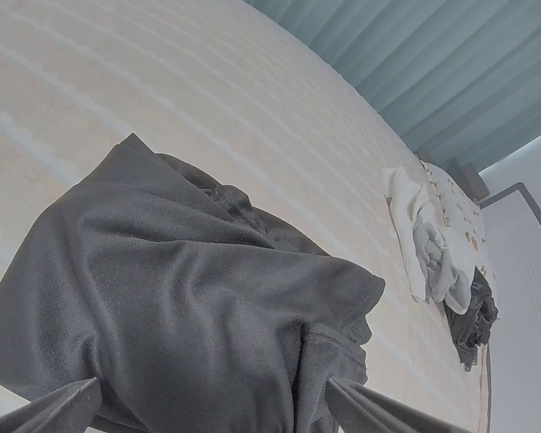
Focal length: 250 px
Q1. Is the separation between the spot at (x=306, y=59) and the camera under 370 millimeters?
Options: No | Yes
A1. No

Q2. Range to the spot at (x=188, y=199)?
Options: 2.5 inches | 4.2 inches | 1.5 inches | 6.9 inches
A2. 6.9 inches

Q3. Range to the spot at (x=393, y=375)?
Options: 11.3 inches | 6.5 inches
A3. 11.3 inches

